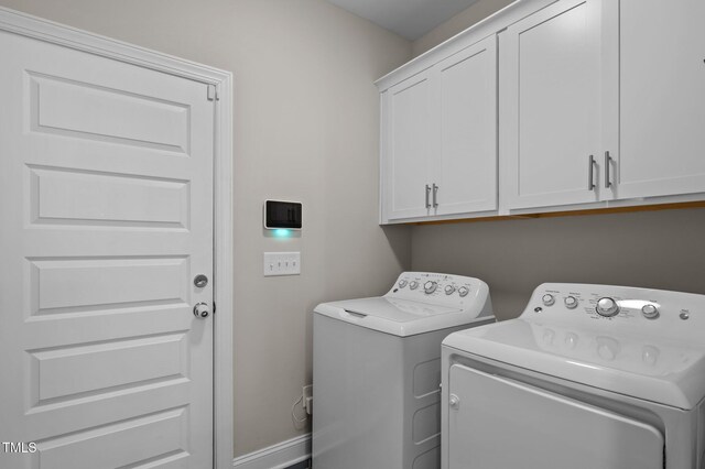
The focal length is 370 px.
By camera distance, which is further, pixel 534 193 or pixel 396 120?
pixel 396 120

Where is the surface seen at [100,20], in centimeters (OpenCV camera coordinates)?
(-103, -88, 151)

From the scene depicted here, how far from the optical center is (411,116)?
2.15 metres

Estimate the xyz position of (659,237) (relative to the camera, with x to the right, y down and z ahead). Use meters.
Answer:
(1.24, 0.01, 1.48)

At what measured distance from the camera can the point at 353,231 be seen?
2264 millimetres

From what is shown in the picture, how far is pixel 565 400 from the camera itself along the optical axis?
975mm

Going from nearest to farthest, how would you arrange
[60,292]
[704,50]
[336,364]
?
1. [704,50]
2. [60,292]
3. [336,364]

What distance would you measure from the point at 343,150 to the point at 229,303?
1.10 meters

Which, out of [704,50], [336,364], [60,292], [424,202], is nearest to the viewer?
[704,50]

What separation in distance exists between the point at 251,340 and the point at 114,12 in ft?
5.22

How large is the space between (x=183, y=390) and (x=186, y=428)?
187mm

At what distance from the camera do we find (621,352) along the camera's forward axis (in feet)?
3.37

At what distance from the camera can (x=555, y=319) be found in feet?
4.70

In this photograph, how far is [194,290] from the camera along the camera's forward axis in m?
1.71

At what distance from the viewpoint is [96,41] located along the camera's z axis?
1481 mm

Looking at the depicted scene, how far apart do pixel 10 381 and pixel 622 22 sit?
2.56 m

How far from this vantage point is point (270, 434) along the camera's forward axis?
1946 millimetres

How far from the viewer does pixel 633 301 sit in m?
1.29

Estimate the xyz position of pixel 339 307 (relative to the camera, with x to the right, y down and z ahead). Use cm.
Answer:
(-6, 36, 180)

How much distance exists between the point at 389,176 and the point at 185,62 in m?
1.25

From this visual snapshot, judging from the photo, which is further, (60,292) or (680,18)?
(60,292)

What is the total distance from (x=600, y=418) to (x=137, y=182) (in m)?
1.82

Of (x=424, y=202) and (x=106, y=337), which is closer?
(x=106, y=337)
